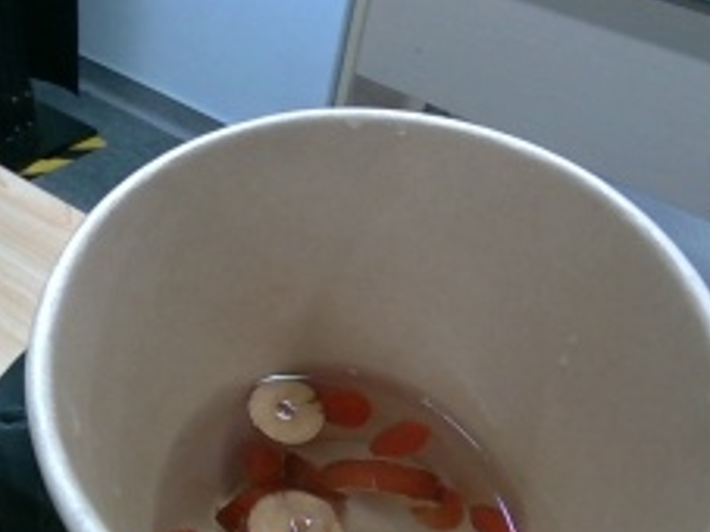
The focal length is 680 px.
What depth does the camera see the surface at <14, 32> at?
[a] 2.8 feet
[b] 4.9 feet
[b]
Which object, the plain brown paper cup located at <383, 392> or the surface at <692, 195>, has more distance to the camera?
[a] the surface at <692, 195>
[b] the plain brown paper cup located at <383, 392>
[a]
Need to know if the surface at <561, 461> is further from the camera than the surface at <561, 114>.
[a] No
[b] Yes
[a]
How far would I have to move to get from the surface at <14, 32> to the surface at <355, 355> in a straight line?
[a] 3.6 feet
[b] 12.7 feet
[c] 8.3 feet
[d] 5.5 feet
[d]
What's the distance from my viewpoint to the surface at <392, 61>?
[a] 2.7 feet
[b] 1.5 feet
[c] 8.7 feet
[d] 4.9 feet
[d]
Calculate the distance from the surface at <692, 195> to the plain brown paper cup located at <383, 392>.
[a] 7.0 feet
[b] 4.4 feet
[b]
